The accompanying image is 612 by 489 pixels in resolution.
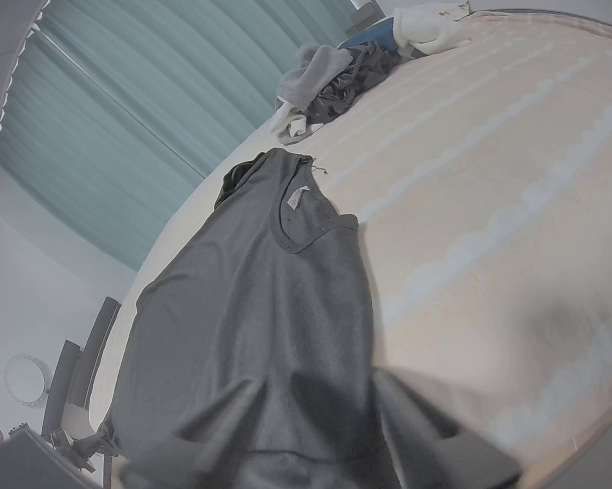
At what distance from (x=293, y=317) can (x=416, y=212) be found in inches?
4.24

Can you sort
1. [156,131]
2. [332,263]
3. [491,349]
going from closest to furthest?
1. [491,349]
2. [332,263]
3. [156,131]

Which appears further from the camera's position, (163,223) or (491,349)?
(163,223)

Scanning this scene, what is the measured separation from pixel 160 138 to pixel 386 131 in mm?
1840

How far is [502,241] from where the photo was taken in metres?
0.08

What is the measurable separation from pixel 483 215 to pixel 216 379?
222 millimetres

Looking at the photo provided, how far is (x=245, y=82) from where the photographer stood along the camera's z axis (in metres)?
1.25

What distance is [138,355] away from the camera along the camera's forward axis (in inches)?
12.55

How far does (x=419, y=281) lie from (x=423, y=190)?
0.231ft

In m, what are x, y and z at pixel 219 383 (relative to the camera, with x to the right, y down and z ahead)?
(-0.068, 0.106, 0.136)

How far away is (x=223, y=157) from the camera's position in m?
1.56

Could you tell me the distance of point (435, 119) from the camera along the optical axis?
17.6 centimetres

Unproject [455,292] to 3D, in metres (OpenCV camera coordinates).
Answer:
(0.071, 0.022, 0.085)

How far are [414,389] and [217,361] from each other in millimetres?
156

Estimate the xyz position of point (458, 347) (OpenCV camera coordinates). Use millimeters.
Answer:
(65, 43, 71)

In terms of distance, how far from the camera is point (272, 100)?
1.35 meters

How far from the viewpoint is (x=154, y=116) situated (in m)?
1.27

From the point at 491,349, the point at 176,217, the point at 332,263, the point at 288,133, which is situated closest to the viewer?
the point at 491,349

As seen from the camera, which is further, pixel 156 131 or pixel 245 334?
pixel 156 131

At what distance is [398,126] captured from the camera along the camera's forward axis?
8.21 inches

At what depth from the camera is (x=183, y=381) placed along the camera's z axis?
181 millimetres

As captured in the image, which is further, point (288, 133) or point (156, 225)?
point (156, 225)

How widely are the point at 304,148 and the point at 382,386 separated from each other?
0.36 m
